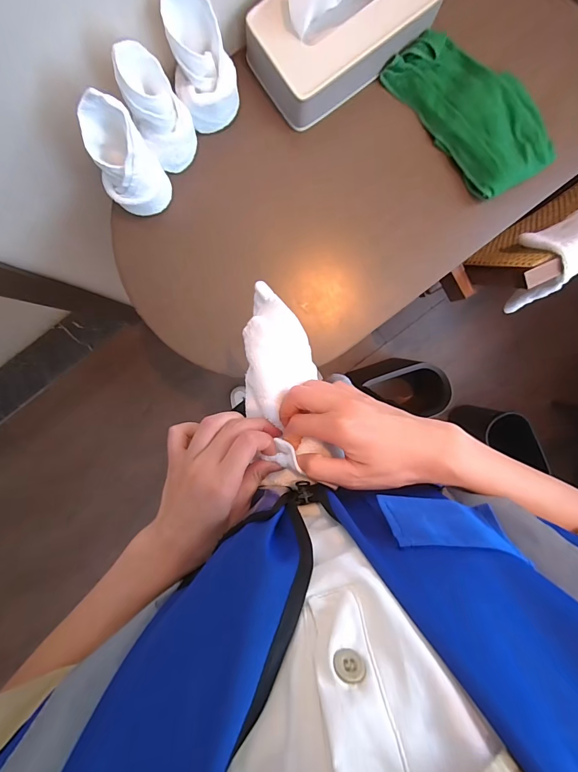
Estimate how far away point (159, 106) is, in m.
0.447
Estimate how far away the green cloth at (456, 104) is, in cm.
56.5
